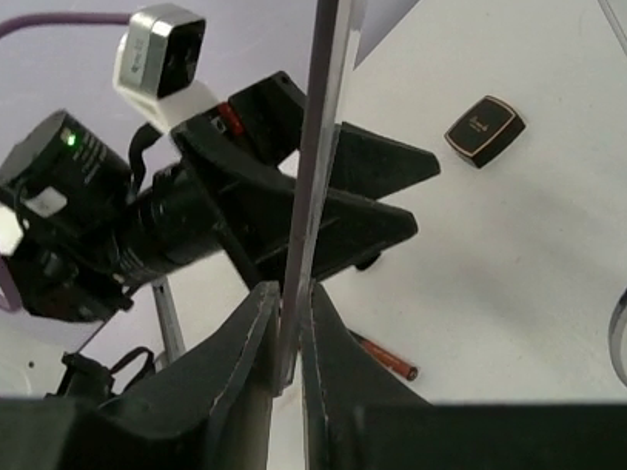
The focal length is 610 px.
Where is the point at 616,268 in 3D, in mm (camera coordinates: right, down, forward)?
(223, 25, 440)

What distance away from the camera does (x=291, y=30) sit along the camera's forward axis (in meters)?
0.88

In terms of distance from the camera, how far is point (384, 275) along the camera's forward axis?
1.981 feet

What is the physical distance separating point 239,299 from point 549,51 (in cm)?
60.2

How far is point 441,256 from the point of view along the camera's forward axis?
0.56m

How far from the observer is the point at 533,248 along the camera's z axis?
0.50m

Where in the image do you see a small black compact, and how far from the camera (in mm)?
(486, 130), 594 mm

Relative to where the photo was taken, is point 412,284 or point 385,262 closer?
point 412,284

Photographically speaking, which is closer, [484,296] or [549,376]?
[549,376]

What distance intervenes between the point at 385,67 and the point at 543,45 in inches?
9.87

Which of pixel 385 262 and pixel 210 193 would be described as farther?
pixel 385 262

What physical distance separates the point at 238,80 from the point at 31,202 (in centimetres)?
59.0

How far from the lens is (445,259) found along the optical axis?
56.1 centimetres

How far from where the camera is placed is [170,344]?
2.629 ft

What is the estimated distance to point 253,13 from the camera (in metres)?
0.85

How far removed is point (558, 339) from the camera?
1.441 ft

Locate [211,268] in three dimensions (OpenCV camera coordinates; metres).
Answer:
(-0.143, 0.047, 0.850)

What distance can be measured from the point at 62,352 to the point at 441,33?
60.8cm
